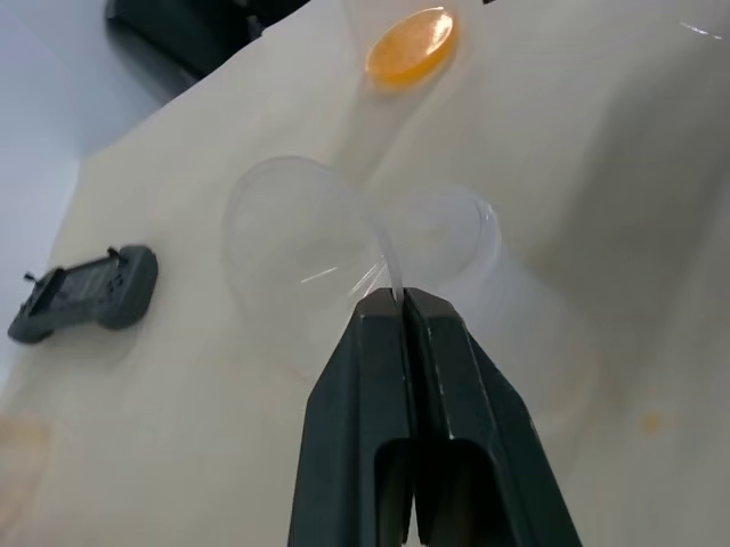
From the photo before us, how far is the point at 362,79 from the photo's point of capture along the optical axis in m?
0.474

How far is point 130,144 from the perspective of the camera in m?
0.774

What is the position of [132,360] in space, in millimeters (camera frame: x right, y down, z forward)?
(-229, 88, 446)

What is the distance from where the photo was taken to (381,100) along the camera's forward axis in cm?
43.5

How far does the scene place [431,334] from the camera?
71mm

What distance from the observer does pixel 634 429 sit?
20.4 centimetres

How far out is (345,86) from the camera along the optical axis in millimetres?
486

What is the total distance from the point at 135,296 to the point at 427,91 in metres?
0.350

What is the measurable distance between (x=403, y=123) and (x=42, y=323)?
469 mm

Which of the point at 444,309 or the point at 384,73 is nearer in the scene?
the point at 444,309

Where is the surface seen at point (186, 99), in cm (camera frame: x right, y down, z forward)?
(-29.5, -29.0, 74.7)

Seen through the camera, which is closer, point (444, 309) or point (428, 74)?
point (444, 309)

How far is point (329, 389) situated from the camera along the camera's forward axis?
0.215 ft

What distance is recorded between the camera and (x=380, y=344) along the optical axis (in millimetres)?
68

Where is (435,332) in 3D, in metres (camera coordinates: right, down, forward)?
(0.011, 0.009, 0.071)

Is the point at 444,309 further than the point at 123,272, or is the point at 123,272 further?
the point at 123,272

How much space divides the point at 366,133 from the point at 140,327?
30.3cm

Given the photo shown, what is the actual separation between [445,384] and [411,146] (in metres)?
0.339

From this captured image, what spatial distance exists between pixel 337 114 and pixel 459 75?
0.433 ft

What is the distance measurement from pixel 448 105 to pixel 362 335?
0.353 meters

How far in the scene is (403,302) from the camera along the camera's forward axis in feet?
0.290
